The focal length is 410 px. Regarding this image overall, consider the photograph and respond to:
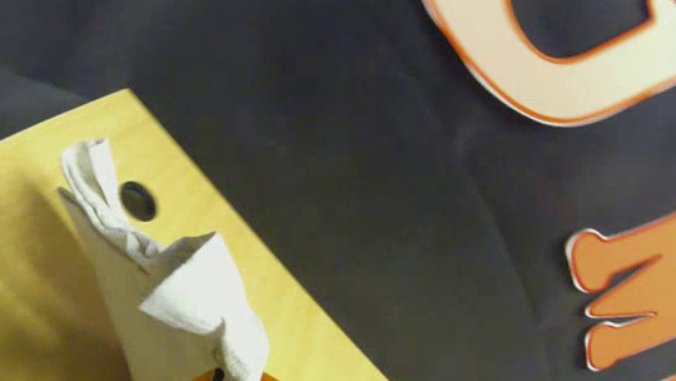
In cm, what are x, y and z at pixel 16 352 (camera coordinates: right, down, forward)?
(-25.1, 15.0, 22.0)

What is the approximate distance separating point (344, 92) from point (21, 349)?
1.472 feet

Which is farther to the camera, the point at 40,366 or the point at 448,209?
the point at 448,209

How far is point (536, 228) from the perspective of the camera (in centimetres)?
47.3

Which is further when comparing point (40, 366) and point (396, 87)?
point (396, 87)

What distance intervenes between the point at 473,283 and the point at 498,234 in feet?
0.334

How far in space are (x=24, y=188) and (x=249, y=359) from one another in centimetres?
34.9

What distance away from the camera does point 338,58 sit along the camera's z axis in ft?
1.443

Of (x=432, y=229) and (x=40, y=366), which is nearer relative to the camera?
(x=40, y=366)

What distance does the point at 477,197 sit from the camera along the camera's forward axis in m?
0.480

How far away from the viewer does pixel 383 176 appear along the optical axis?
0.504m

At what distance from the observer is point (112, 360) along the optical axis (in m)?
0.296

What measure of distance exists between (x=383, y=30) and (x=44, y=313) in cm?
46.9

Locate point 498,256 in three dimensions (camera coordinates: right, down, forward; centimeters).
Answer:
(22.5, 9.5, 51.3)

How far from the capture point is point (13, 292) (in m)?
0.247

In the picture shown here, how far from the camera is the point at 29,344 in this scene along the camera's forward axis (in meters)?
0.234

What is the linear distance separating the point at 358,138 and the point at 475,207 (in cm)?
17.6

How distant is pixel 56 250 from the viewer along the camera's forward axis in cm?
30.9

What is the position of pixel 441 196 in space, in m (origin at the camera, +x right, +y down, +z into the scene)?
(0.131, 0.007, 0.495)

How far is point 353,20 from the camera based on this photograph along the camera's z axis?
1.350ft

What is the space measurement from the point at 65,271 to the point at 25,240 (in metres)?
0.053
